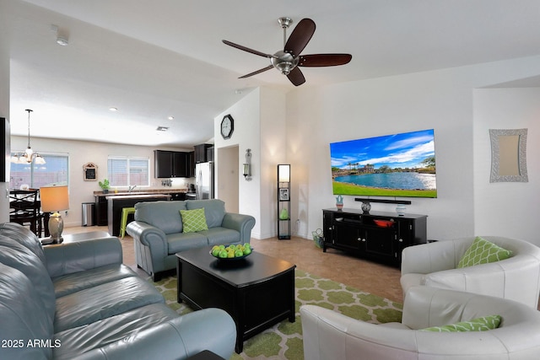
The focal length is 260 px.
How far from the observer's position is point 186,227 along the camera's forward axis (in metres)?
3.68

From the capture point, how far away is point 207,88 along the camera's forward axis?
490 cm

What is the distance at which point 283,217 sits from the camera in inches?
203

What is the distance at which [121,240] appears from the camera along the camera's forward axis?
199 inches

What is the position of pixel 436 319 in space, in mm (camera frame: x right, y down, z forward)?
(798, 667, 1243)

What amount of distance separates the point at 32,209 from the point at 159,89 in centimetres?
328

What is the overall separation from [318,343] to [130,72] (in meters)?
4.54

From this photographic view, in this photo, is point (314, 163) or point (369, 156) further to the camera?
point (314, 163)

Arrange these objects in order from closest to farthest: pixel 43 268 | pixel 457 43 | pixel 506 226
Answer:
pixel 43 268
pixel 457 43
pixel 506 226

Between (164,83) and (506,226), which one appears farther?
(164,83)

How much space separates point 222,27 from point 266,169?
279cm

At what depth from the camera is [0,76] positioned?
8.51ft

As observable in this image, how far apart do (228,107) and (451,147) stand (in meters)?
4.43

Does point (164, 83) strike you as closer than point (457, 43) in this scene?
No

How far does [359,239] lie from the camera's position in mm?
3865

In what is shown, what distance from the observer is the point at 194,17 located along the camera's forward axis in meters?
2.71

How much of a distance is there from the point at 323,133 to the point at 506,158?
8.70ft

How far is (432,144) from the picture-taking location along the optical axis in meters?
3.58

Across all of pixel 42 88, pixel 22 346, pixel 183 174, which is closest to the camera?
pixel 22 346

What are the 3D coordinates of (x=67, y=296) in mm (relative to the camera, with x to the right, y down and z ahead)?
(-1346, 772, 1723)

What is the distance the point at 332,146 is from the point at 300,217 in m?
1.61

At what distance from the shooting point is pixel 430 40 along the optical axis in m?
2.89

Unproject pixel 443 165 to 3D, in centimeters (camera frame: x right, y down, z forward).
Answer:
(240, -20, 359)
